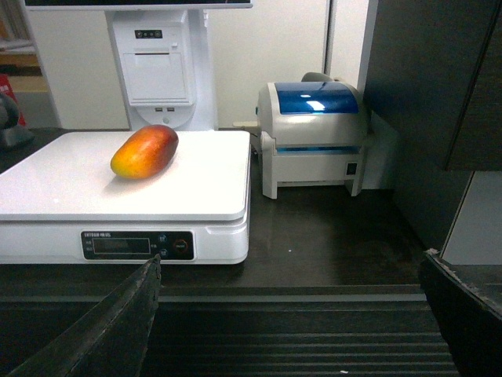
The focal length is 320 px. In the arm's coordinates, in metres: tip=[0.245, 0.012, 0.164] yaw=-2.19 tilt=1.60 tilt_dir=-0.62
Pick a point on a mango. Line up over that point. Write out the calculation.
Mango: pixel (145, 151)
Spot straight below the gripper: below the image
Gap right in the image ≈ -0.158 m
Gap up in the image ≈ 0.303 m
Image right, in the arm's axes = (cos(yaw), sin(yaw)) = (cos(-2.19), sin(-2.19)) = (-0.580, -0.814)
Image up, in the arm's axes = (-sin(yaw), cos(yaw)) = (0.814, -0.580)
Move = gap right * image right + gap up * image up = -0.158 * (-0.580, -0.814) + 0.303 * (0.814, -0.580) = (0.338, -0.047) m
Goal = tip + move = (0.245, 0.012) + (0.338, -0.047) = (0.583, -0.035) m
Distance to move = sqrt(0.338^2 + (-0.047)^2) = 0.341 m
Lined up before the move (within 0.02 m)? 0.341 >= 0.02, so no
